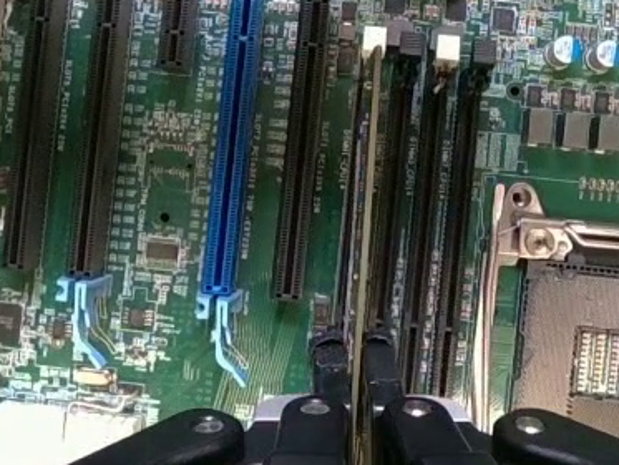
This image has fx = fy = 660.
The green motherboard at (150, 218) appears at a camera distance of 0.201 m.
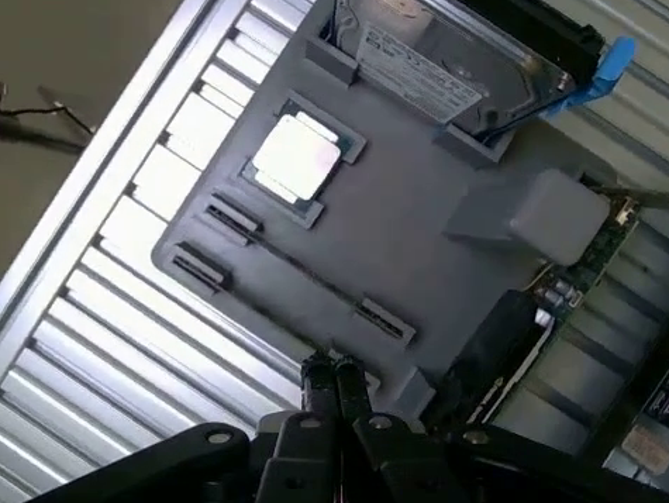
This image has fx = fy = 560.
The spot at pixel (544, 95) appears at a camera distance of 0.214 m.
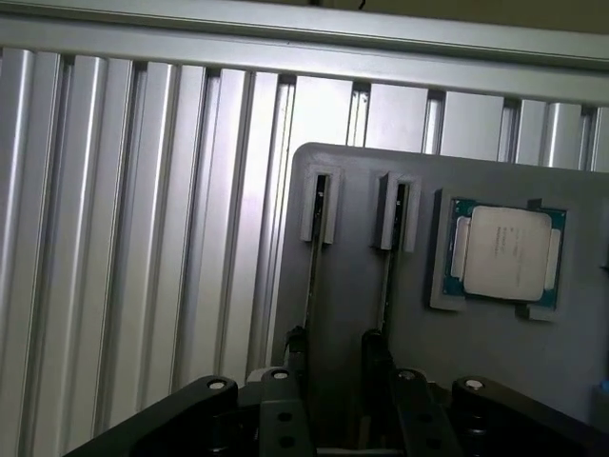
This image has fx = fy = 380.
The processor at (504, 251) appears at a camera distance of 0.172 m.
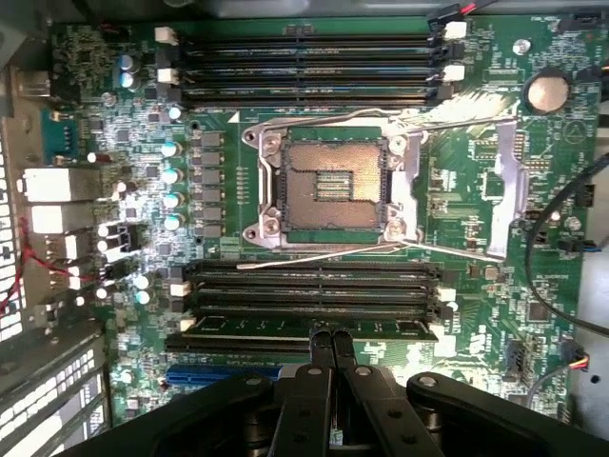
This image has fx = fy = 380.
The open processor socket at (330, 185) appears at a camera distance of 0.211 m.
